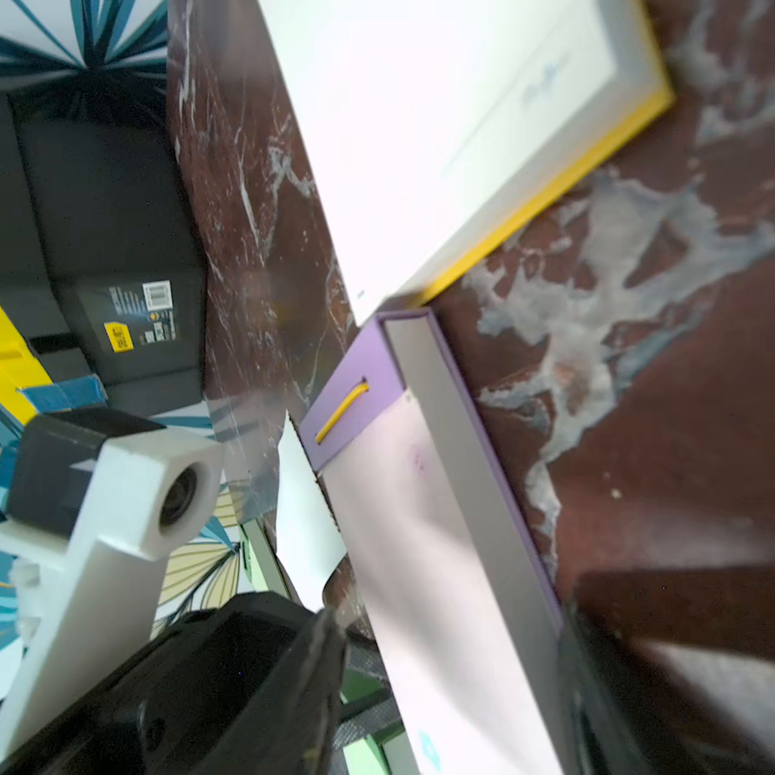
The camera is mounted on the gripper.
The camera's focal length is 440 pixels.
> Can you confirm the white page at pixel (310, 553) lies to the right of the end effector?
No.
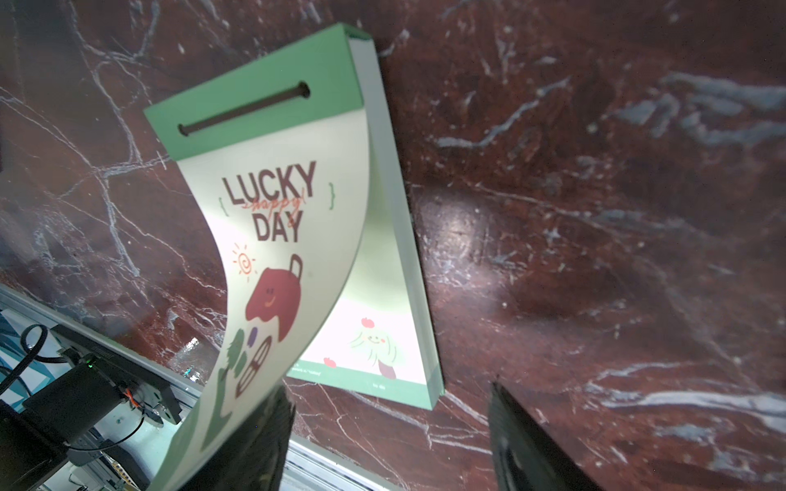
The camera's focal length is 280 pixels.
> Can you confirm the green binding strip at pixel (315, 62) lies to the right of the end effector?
No.
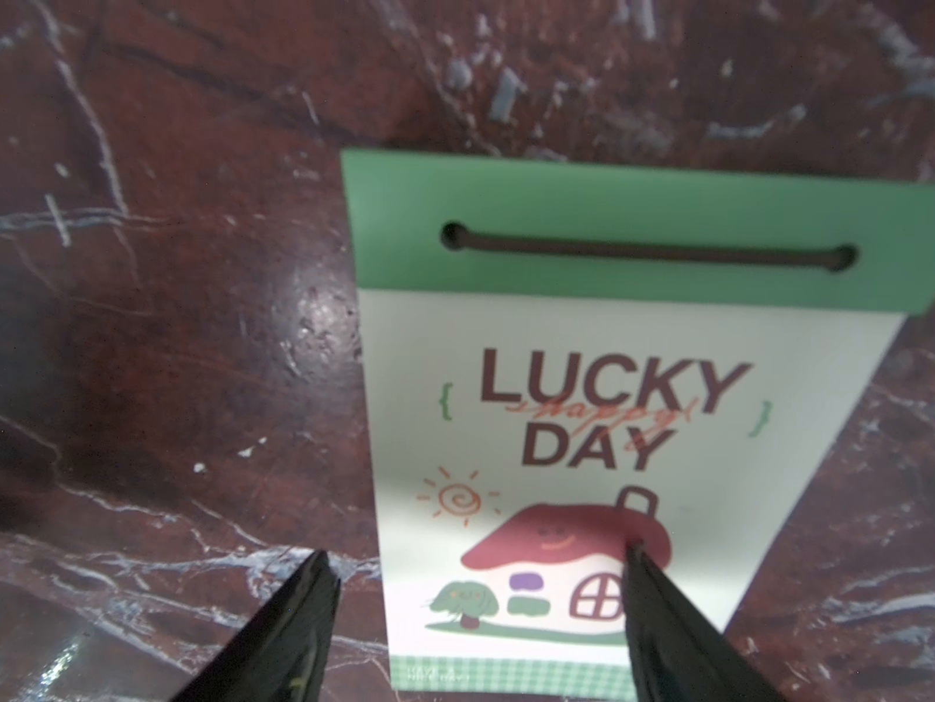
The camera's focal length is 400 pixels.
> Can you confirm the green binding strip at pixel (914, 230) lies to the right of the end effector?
Yes.
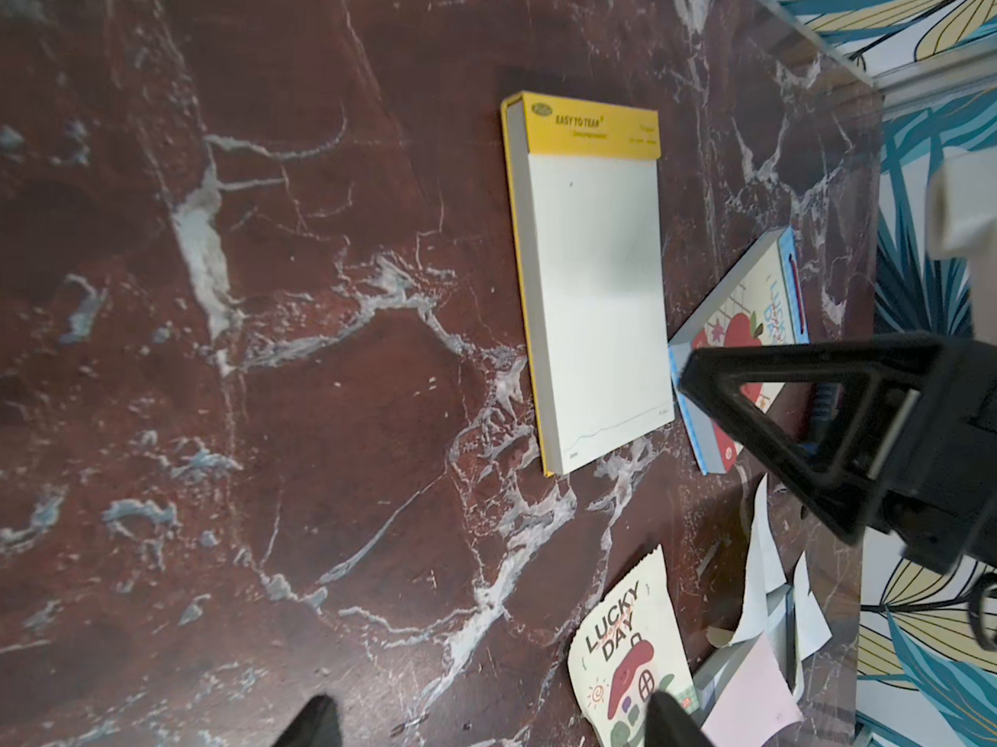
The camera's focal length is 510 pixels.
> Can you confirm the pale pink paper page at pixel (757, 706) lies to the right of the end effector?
Yes.
